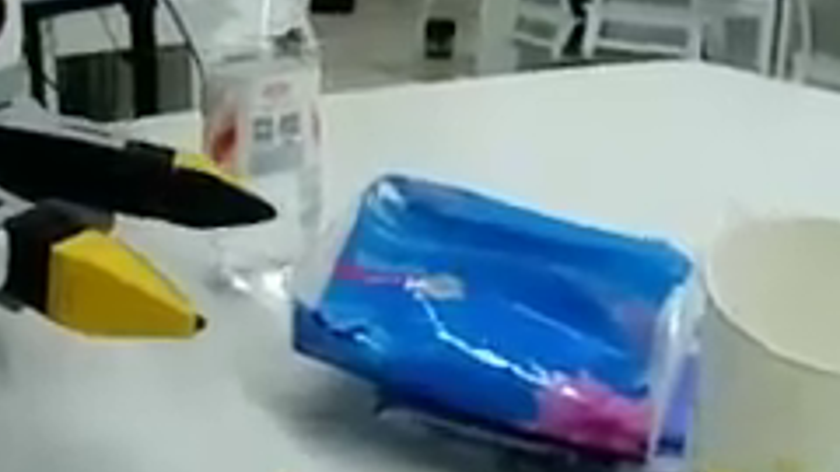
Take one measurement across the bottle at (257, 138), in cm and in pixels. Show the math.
Physical size ≈ 5.5 cm
Endpoints: (204, 138), (320, 138)
Size in pixels = 320 - 204 = 116 px
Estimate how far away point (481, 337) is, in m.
0.25
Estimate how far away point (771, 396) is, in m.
0.15
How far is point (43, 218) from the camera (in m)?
0.16
